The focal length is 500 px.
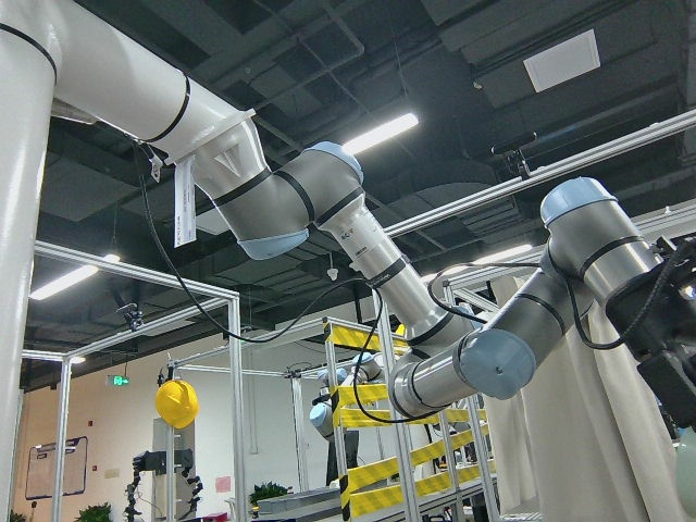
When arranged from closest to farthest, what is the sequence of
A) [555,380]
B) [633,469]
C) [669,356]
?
[669,356], [633,469], [555,380]

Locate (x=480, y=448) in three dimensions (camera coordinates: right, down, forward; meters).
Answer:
(0.513, 0.743, 1.974)

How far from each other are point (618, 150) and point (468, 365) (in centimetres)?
95.5

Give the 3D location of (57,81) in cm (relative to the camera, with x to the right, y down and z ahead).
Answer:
(-35.6, -21.7, 61.1)

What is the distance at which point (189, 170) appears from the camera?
780mm

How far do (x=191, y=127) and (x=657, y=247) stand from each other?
62.7cm

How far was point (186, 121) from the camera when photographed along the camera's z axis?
743mm

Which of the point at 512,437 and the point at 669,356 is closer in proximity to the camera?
the point at 669,356

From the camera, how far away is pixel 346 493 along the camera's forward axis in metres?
2.20

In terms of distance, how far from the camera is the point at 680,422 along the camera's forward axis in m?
0.41

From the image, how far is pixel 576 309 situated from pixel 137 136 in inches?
25.05

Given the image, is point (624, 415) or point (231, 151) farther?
point (624, 415)

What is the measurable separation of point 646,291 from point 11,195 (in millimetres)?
616

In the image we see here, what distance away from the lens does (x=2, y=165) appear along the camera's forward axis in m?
0.49

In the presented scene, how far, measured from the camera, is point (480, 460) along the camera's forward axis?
77.60 inches

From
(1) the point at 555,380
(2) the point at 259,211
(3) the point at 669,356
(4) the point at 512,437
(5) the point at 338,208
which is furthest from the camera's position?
(4) the point at 512,437

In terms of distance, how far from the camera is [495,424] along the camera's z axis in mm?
2117

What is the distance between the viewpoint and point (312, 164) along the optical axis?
0.91 meters

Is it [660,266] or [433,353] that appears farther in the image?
[433,353]

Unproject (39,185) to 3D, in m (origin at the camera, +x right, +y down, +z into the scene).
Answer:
(-0.332, -0.079, 0.539)

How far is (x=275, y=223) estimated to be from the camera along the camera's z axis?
2.788ft

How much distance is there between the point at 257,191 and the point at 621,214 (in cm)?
53.6

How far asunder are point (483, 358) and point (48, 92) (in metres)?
0.58
